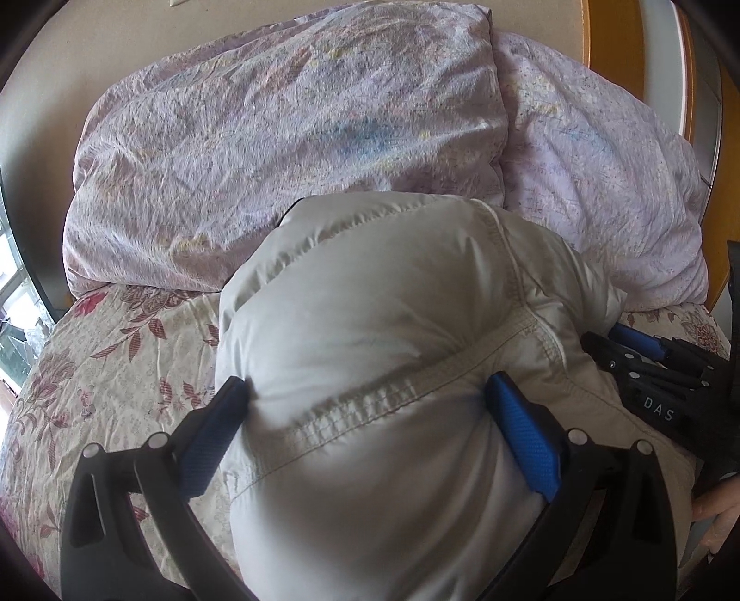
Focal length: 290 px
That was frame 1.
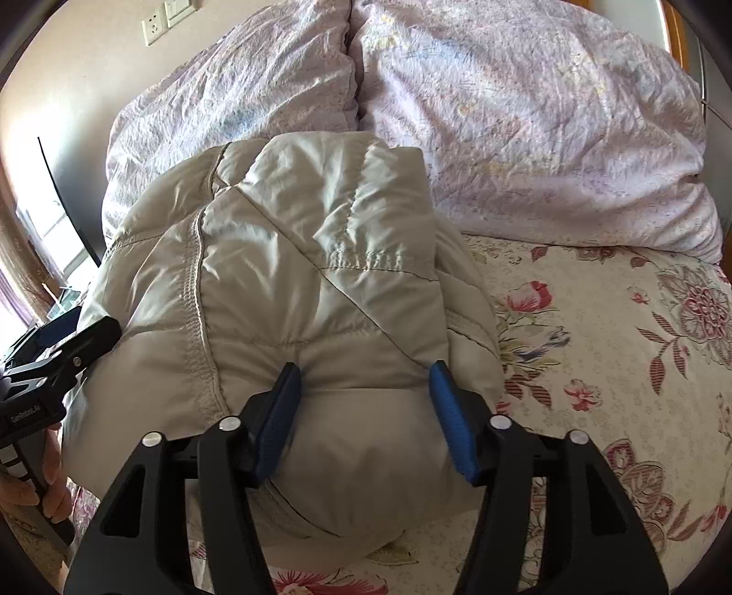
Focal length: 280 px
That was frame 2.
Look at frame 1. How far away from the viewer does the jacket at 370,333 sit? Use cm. 10.0 cm
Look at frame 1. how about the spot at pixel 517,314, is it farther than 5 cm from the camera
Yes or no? yes
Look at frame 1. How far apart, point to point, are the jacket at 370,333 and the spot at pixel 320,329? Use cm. 1.8 cm
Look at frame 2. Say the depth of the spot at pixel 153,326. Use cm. 11.5 cm
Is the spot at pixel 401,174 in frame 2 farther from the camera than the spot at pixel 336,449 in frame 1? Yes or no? yes
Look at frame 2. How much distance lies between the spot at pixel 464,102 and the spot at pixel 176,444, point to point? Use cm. 32.3 cm
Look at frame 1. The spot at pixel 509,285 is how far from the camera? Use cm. 12.7 cm
